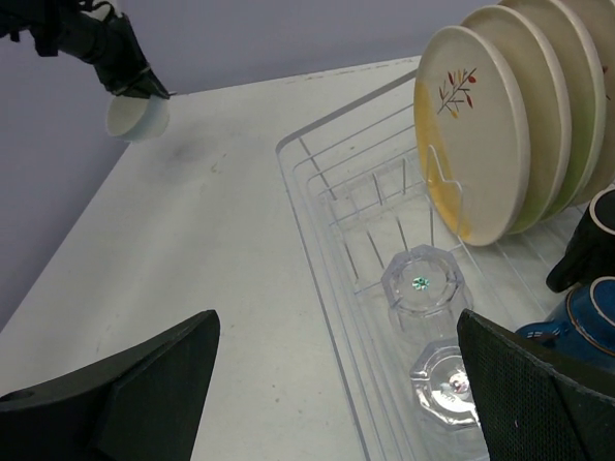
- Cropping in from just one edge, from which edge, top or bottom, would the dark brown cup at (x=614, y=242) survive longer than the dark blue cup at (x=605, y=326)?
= bottom
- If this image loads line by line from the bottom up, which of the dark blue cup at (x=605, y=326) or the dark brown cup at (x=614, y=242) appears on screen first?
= the dark blue cup
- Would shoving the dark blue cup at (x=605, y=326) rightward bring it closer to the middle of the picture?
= no
